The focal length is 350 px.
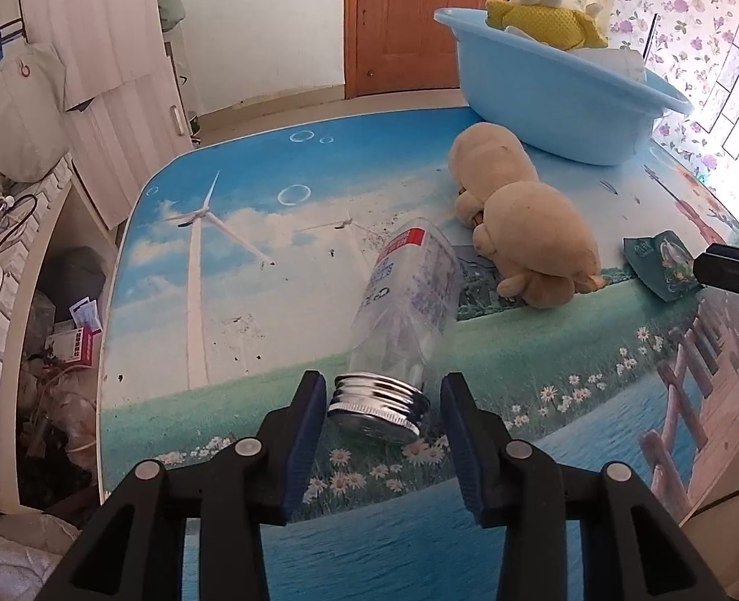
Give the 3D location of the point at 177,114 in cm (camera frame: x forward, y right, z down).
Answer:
(75.7, -53.4, -50.4)

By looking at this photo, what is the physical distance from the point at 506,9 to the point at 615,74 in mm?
130

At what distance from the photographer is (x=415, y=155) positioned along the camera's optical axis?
235 millimetres

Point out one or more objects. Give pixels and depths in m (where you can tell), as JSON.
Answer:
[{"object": "table", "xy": [243, 343], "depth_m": 0.146}, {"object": "clear plastic bottle", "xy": [408, 291]}, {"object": "tan plush toy", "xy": [516, 206], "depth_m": 0.132}]

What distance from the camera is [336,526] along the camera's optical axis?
103 millimetres

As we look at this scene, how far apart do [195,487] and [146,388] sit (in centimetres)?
8.7

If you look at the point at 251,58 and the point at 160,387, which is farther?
the point at 251,58

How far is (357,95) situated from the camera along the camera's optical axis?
4.894ft

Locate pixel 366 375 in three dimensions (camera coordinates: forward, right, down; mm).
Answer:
(106, -1, 23)

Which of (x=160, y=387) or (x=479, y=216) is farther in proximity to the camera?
(x=479, y=216)

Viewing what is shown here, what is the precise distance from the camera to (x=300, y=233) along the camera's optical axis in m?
0.186

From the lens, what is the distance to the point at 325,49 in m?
1.243

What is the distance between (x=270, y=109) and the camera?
1371 millimetres

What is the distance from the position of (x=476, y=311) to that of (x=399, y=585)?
0.120 metres

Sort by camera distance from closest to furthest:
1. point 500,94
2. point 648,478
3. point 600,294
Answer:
point 648,478, point 600,294, point 500,94

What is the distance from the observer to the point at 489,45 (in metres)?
0.189

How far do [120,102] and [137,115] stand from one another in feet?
0.231

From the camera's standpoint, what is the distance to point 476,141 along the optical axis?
0.167 metres
